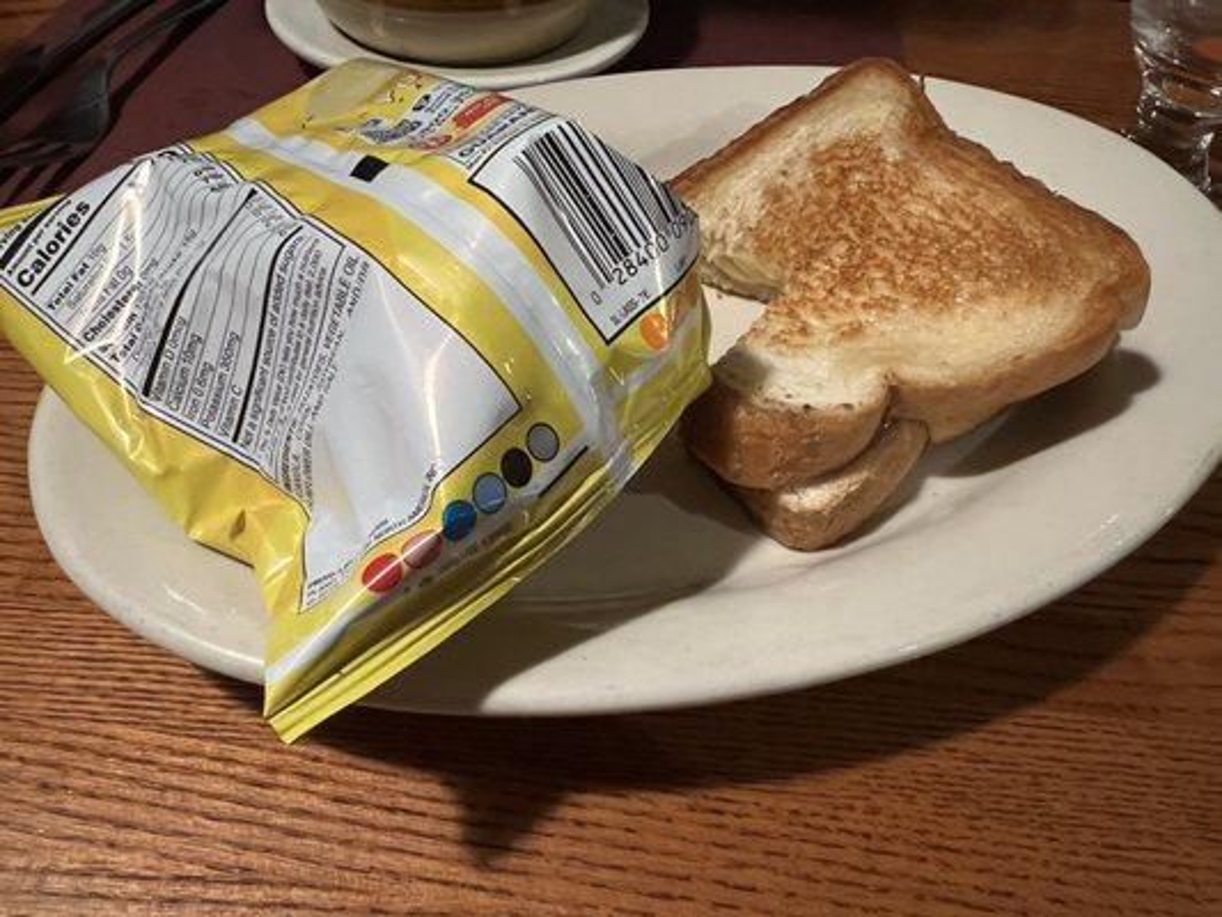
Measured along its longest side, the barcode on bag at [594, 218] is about 4 cm.
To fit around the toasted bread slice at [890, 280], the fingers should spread 10 cm.
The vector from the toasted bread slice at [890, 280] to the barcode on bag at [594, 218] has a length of 9 cm.
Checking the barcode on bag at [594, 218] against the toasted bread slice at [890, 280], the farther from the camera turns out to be the toasted bread slice.
